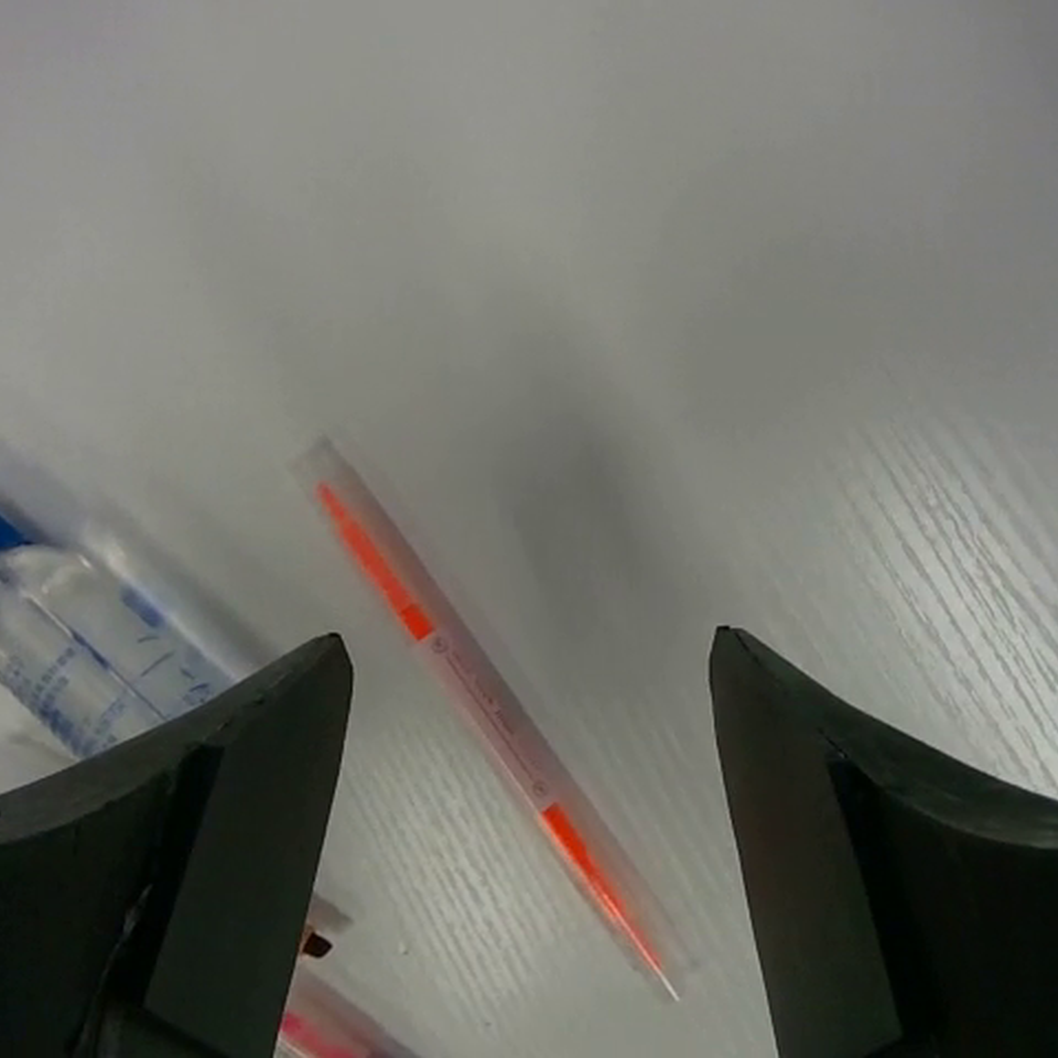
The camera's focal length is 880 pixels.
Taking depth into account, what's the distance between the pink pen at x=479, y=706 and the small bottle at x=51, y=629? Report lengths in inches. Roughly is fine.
4in.
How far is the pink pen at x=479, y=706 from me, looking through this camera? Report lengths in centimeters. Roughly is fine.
21cm.
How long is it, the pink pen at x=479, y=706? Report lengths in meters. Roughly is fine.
0.15m.
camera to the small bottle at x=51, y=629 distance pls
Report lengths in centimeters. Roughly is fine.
21cm.
